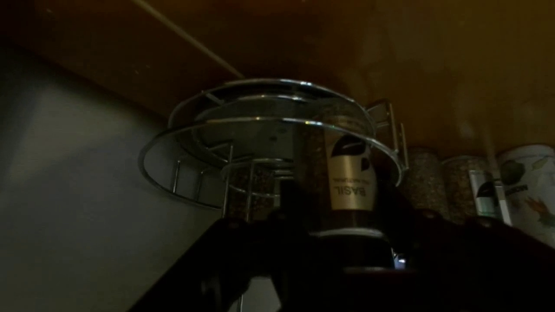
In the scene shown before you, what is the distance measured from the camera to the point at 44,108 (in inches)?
8.06

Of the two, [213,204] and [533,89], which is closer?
[533,89]

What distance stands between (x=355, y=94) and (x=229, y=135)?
0.09 m

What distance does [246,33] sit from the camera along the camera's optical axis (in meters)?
0.16

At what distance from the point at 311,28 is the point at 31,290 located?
219 mm

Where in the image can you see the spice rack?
[256,119]

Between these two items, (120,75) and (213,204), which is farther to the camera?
(213,204)

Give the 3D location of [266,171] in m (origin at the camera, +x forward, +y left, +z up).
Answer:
(0.267, 0.010, -0.011)

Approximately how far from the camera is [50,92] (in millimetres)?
207

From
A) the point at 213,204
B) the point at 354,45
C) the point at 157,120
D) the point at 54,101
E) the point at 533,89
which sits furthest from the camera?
the point at 213,204

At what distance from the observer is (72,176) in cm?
21.6

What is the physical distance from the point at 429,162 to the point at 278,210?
18.3 cm

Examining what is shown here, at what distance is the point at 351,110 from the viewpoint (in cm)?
16.6

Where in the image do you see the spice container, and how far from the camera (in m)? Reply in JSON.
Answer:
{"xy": [351, 173], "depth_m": 0.147}

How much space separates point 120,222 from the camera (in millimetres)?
237

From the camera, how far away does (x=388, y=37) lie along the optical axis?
15.7cm

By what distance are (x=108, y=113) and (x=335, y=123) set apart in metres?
0.17

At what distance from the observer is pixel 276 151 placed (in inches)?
9.91

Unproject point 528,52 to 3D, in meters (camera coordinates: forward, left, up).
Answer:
(0.161, -0.127, 0.054)
